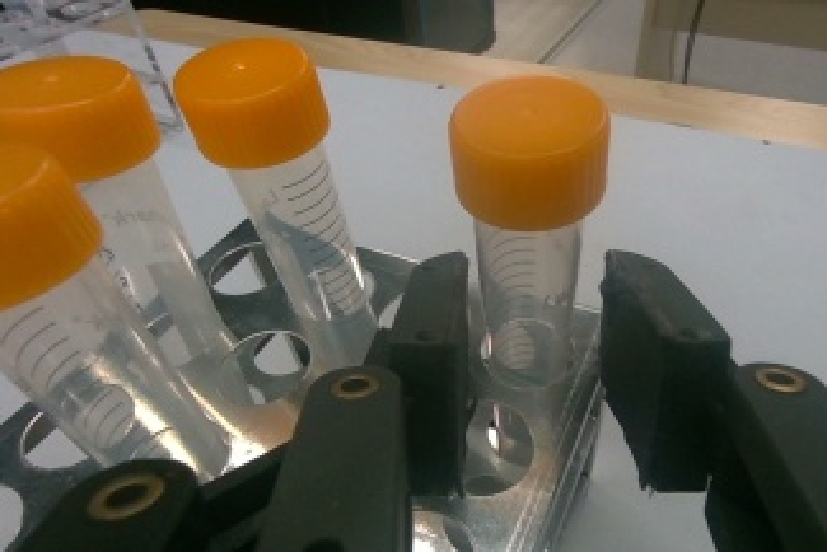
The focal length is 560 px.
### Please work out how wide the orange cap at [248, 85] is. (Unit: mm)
20 millimeters

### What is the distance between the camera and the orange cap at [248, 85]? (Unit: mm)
79 millimeters

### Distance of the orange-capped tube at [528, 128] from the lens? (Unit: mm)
68 millimeters

